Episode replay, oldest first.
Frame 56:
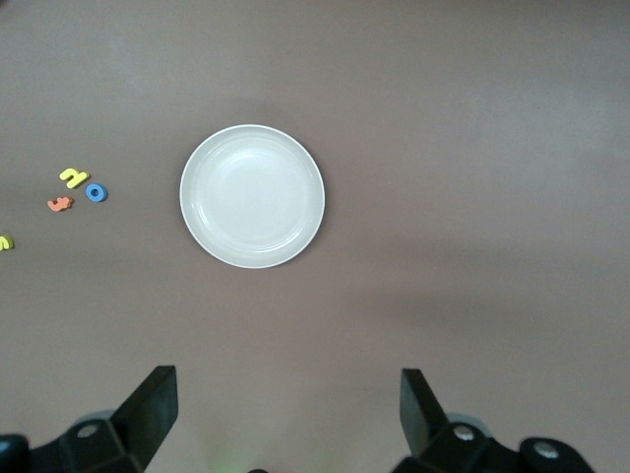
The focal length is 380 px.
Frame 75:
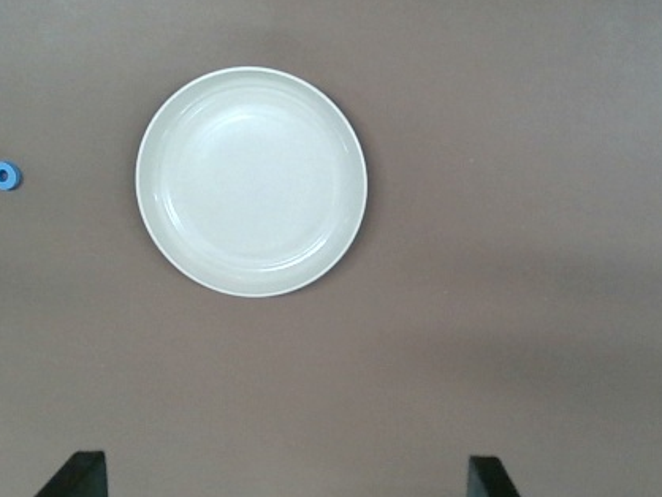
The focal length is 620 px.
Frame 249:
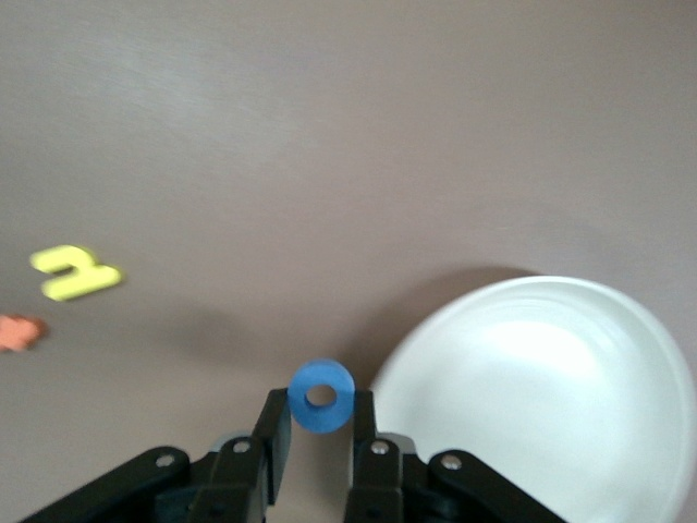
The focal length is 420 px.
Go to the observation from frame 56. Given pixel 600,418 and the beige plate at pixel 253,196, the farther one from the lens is pixel 600,418.
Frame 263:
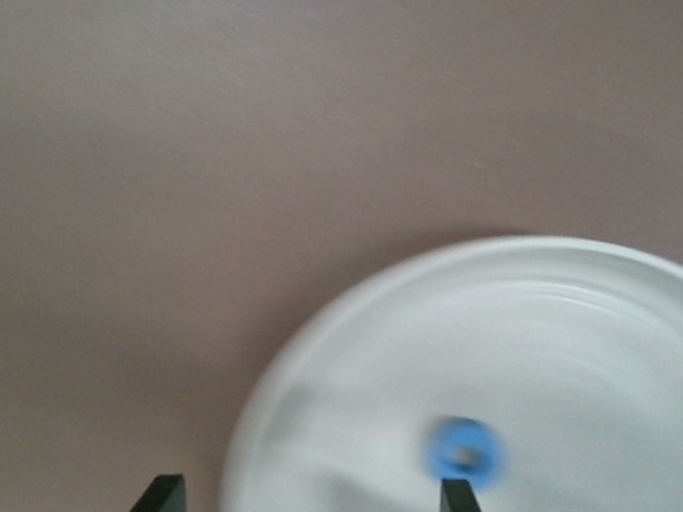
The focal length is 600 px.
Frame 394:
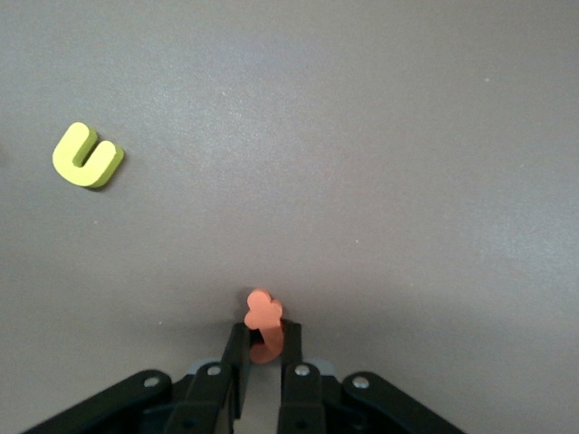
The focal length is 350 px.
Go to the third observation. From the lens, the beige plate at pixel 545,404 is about 0.249 metres away.
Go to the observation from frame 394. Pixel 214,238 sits 0.161 metres from the camera.
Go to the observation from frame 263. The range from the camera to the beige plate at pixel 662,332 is 0.194 metres.
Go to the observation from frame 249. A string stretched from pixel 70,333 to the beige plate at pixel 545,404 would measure 0.265 metres.
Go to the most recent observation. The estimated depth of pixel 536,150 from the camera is 0.164 metres.
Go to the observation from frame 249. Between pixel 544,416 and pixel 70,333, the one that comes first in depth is pixel 70,333.
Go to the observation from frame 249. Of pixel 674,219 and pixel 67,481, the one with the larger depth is pixel 674,219.
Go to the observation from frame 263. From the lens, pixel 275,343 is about 0.219 metres away.
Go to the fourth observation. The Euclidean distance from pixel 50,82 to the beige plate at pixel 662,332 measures 0.230 metres.
